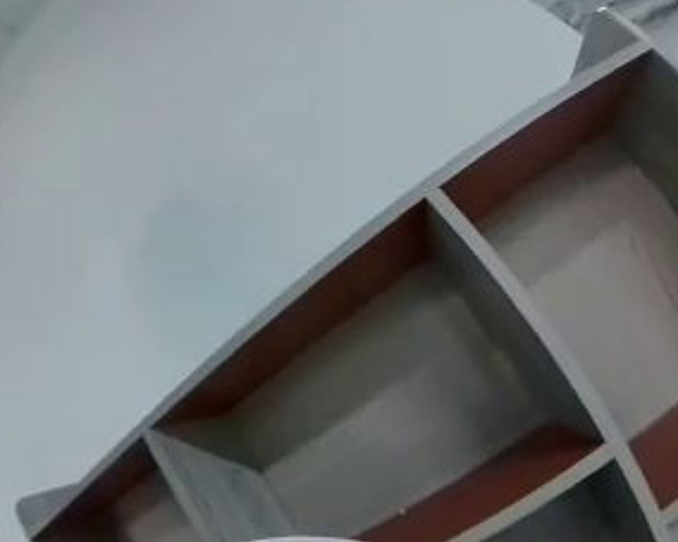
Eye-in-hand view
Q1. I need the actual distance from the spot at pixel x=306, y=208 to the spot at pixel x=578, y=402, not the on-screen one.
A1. 34.8 cm

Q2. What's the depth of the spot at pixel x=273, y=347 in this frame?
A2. 33.8 cm

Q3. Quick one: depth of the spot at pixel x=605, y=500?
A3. 25.7 cm

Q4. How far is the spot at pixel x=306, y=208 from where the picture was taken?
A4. 45.0 cm

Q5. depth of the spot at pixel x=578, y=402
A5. 21.7 cm

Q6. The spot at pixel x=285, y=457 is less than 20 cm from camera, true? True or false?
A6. False

